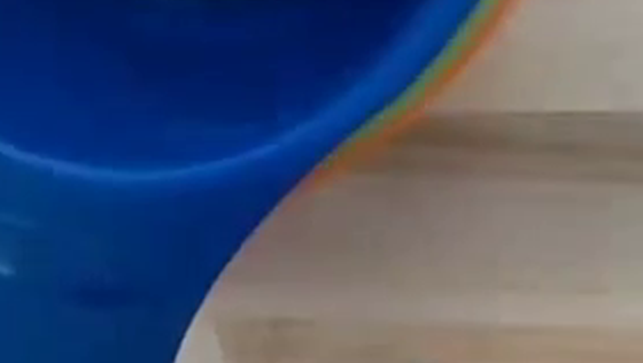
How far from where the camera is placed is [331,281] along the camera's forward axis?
149mm

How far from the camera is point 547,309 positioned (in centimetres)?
14.4

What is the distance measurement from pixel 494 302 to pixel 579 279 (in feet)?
0.05

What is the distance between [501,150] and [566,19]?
0.02 metres

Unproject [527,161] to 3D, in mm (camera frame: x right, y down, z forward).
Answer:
(36, -3, 132)

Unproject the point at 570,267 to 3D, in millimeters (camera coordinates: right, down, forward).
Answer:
(46, 16, 139)

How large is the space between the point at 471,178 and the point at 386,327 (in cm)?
3.8

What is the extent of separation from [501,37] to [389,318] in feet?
0.19

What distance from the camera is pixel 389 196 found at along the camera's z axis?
0.14 metres

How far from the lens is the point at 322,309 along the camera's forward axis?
0.15 metres

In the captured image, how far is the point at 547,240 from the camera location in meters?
0.14

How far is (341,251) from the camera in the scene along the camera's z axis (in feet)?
0.48

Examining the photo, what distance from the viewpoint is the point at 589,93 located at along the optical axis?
125mm

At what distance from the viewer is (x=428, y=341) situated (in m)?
0.15
